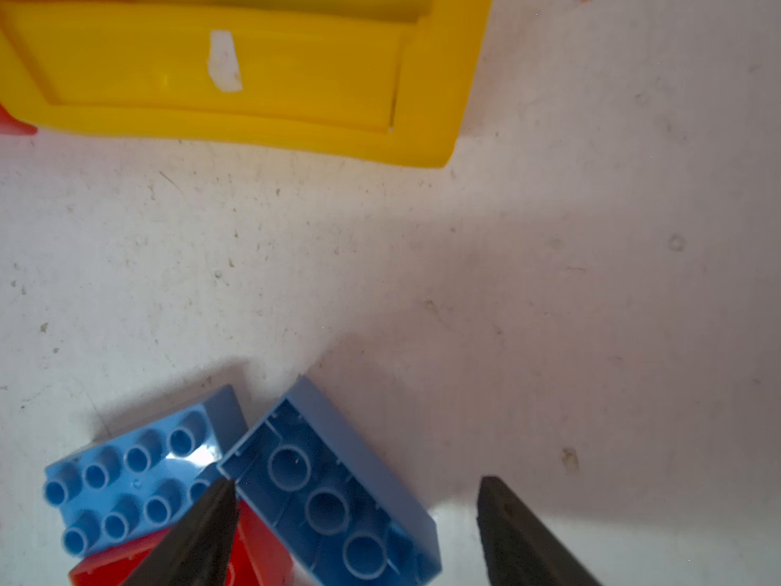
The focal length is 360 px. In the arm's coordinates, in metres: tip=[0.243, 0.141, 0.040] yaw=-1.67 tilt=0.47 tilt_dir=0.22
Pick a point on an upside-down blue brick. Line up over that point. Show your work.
Upside-down blue brick: pixel (331, 501)
Going straight down, the gripper lands at: (357, 467)
Offset right in the image ≈ -0.008 m
Offset up in the image ≈ -0.011 m
Image right, in the arm's axes = (cos(yaw), sin(yaw)) = (cos(-1.67), sin(-1.67)) = (-0.099, -0.995)
Image up, in the arm's axes = (-sin(yaw), cos(yaw)) = (0.995, -0.099)
Move = offset right × image right + offset up × image up = -0.008 × (-0.099, -0.995) + (-0.011) × (0.995, -0.099) = (-0.010, 0.009) m
New position = tip + move = (0.243, 0.141) + (-0.010, 0.009) = (0.233, 0.150) m
Distance to move = √((-0.010)² + 0.009²) = 0.013 m
Already lined up (within 0.02 m)? 0.013 < 0.02, so yes
